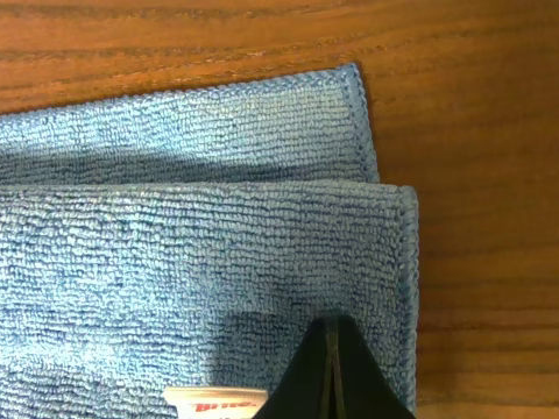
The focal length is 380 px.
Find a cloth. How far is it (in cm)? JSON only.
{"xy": [182, 222], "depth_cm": 9.4}
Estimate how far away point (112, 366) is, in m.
0.10
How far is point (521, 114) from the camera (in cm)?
9.8
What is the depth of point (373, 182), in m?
0.10
